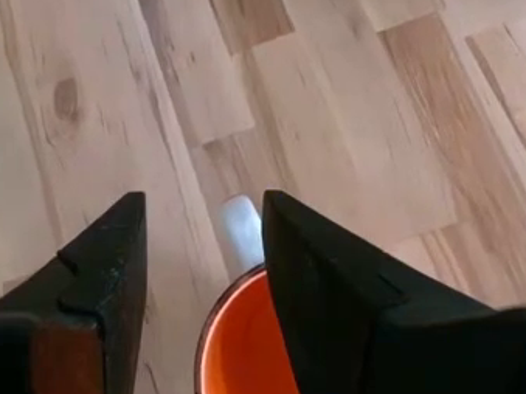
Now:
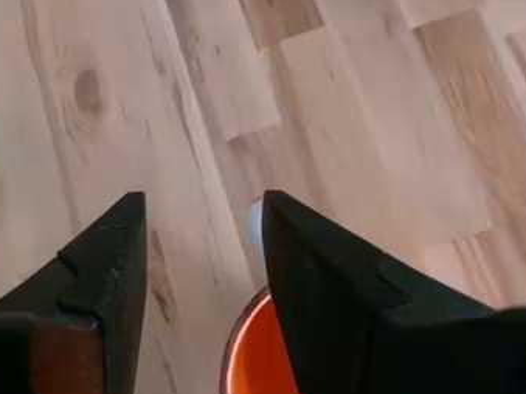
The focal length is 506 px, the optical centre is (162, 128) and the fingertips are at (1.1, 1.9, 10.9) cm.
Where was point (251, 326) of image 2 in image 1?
[225, 322]
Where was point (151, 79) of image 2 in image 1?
[128, 87]
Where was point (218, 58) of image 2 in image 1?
[192, 64]
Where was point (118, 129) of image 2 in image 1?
[97, 136]
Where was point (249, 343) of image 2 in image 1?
[223, 339]
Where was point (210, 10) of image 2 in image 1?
[184, 18]
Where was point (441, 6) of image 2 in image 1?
[404, 11]
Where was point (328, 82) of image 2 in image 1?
[299, 85]
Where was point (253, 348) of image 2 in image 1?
[228, 344]
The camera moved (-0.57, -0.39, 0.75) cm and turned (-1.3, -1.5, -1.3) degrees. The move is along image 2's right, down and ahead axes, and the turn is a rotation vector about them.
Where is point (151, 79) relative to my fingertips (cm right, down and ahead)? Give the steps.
Same point in image 1: (128, 87)
Lens distortion: small
Corrected for the turn = (128, 87) rotated by (1.3, 1.5, 1.3) degrees = (142, 75)
Disparity in x = 142 - 151 = -9 px, too small to triangulate
Estimated depth ≈ 31.9 cm
Right of the camera = (x - centre x) · depth / focal length = (151 - 162) · 31.9 / 506 = -0.7 cm
Down from the camera = (y - centre y) · depth / focal length = (79 - 128) · 31.9 / 506 = -3.1 cm
Offset = (right, down, depth) - fingertips = (-0.7, -3.1, 31.9) - (1.1, 1.9, 10.9) = (-1.8, -5.0, 21.0) cm
Would the fingertips close on that exact spot? no
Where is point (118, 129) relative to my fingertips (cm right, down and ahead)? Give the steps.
Same point in image 1: (97, 136)
Lens distortion: small
Corrected for the turn = (97, 136) rotated by (1.3, 1.5, 1.3) degrees = (110, 123)
Disparity in x = 110 - 118 = -8 px, too small to triangulate
Estimated depth ≈ 31.5 cm
Right of the camera = (x - centre x) · depth / focal length = (118 - 162) · 31.5 / 506 = -2.7 cm
Down from the camera = (y - centre y) · depth / focal length = (129 - 128) · 31.5 / 506 = 0.1 cm
Offset = (right, down, depth) - fingertips = (-2.7, 0.1, 31.5) - (1.1, 1.9, 10.9) = (-3.8, -1.8, 20.6) cm
Would the fingertips close on that exact spot? no
